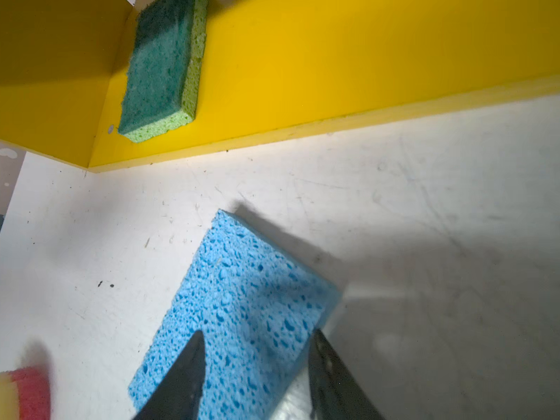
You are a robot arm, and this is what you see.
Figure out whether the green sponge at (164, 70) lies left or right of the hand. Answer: Easy: left.
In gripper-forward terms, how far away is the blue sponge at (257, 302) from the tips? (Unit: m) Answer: Roughly 0.020 m.
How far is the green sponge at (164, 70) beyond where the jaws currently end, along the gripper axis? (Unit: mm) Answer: Close to 132 mm.
